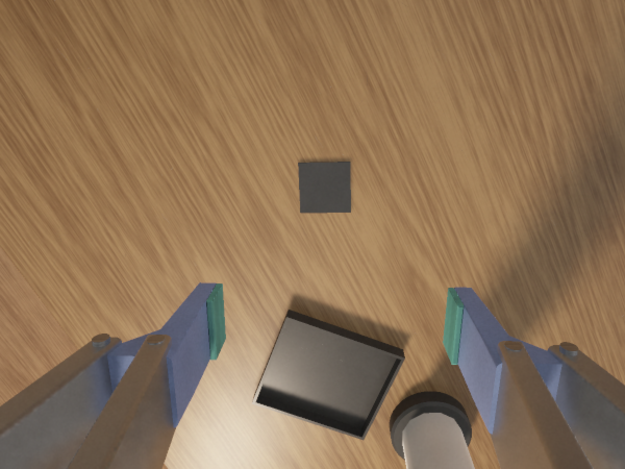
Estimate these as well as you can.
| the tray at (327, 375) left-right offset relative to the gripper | Left 10 millimeters |
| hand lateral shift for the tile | Left 11 millimeters |
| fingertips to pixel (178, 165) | 315 millimeters |
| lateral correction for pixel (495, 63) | Right 140 millimeters |
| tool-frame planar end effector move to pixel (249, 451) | Left 103 millimeters, down 334 millimeters |
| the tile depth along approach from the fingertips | 273 millimeters |
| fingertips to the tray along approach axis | 275 millimeters |
